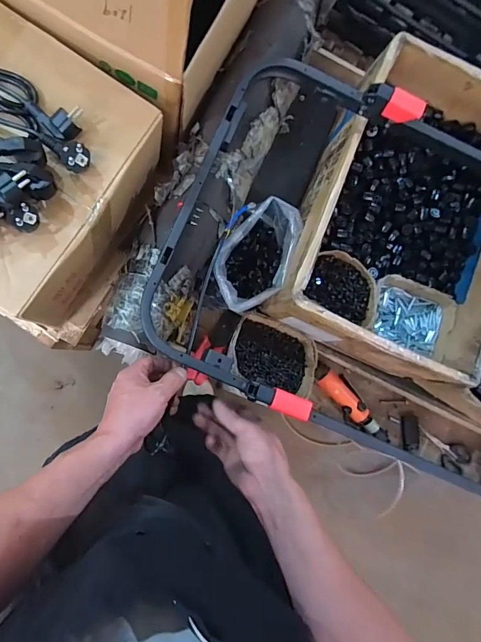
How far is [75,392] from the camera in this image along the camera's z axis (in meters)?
1.29

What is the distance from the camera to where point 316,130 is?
85.7 centimetres

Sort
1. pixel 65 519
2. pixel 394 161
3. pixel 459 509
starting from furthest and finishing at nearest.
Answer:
pixel 459 509 → pixel 394 161 → pixel 65 519

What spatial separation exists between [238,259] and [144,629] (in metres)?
0.57

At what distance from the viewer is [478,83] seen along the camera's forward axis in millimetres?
747

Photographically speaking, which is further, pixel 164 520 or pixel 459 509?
pixel 459 509

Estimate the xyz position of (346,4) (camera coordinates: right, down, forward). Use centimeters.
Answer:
(36.2, -112.3, 140.7)

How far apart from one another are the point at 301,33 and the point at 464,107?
0.36m

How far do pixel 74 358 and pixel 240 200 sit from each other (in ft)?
3.09

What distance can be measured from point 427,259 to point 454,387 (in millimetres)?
248

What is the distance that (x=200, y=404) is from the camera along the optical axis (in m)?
0.58

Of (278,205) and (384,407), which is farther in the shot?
(384,407)

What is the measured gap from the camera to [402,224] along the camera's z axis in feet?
2.72

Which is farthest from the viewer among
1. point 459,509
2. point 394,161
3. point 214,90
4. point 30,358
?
point 459,509

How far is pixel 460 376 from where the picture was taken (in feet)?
2.23

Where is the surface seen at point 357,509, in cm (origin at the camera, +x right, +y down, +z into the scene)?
(41.4, 69.0, 156.7)

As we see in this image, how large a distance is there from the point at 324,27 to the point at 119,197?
142.1cm

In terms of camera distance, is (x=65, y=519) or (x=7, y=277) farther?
(x=7, y=277)

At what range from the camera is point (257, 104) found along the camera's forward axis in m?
0.63

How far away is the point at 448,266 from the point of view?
84.2cm

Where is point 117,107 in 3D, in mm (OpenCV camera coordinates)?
(-171, -295, 509)

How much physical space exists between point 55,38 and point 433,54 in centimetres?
62.3

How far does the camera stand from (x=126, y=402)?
463 mm
